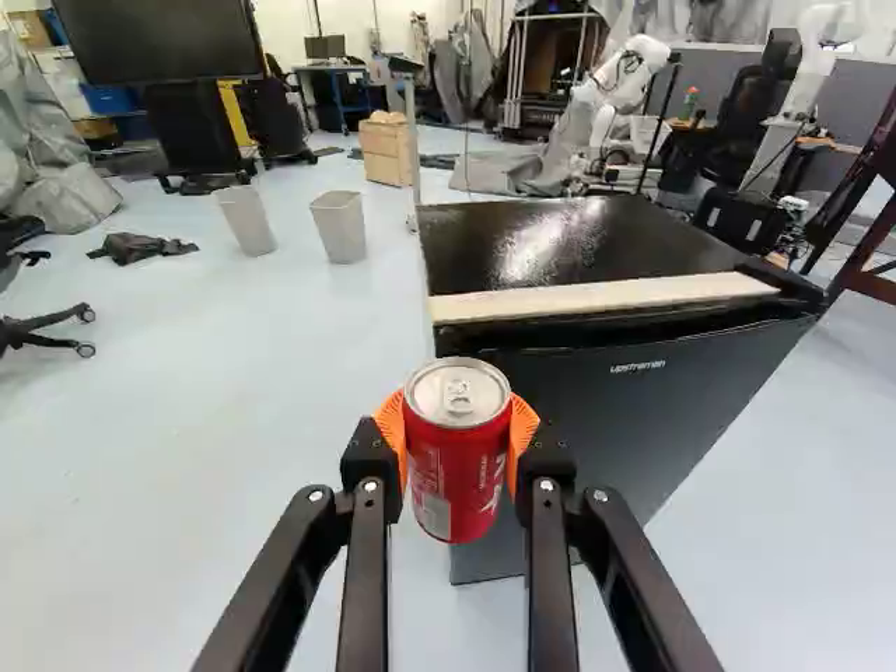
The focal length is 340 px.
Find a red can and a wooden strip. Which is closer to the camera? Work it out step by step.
Red can: pixel (458, 395), depth ≈ 17.4 cm
Wooden strip: pixel (595, 297), depth ≈ 39.7 cm
Comparison: 17.4 < 39.7
Answer: red can
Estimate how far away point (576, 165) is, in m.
2.319
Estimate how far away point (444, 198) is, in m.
3.264
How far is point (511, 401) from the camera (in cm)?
17.5
